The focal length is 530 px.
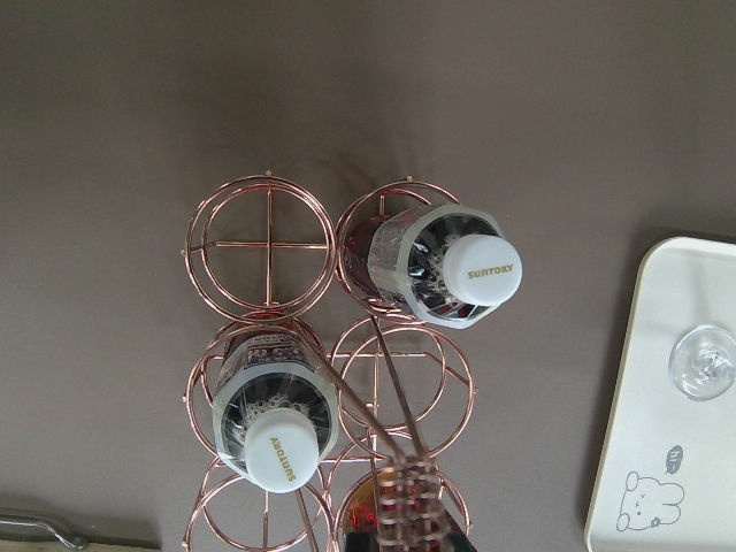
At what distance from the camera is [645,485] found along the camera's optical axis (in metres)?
0.49

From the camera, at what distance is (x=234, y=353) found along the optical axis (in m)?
0.34

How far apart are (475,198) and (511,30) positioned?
0.436 ft

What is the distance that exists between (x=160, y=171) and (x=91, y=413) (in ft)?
0.65

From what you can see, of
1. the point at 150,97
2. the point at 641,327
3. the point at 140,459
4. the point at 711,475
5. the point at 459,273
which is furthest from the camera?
the point at 711,475

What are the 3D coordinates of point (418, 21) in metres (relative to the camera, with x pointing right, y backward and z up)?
(0.038, -0.410, 0.198)

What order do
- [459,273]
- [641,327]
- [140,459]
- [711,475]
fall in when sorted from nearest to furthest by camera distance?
[459,273] < [140,459] < [641,327] < [711,475]

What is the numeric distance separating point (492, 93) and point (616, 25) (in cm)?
11.6

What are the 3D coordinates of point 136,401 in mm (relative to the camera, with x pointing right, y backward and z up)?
(-186, -428, -98)

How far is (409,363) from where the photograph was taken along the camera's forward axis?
451 millimetres

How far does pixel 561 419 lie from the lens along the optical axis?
47.5 centimetres

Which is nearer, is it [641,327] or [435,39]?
[435,39]

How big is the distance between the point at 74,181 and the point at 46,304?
97 mm

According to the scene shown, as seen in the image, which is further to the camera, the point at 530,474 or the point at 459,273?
the point at 530,474

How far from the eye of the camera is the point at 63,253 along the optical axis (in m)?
0.40

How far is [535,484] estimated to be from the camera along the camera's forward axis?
18.95 inches

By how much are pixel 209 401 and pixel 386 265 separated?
214 millimetres

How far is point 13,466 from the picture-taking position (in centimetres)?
42.3

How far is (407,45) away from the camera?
41.2cm

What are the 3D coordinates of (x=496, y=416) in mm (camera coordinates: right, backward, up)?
(111, -467, -120)

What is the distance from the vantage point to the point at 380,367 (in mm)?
448

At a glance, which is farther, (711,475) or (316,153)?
(711,475)

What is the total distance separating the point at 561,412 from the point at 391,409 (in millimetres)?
153
